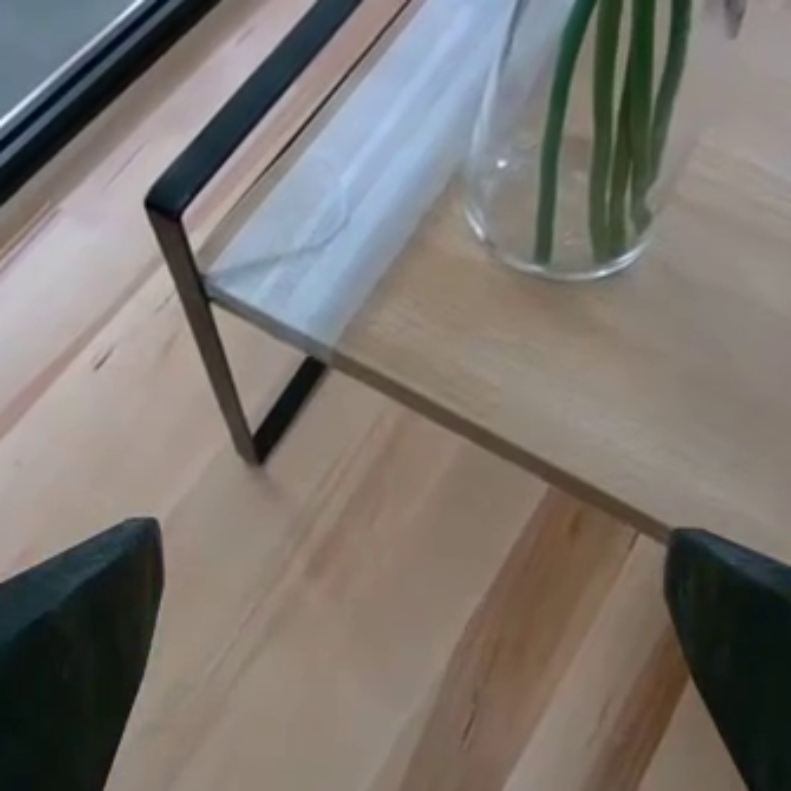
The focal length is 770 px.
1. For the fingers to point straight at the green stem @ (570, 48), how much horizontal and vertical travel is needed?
1.5 inches right / 3.1 inches up
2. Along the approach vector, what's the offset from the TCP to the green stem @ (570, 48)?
Approximately 3.8 inches
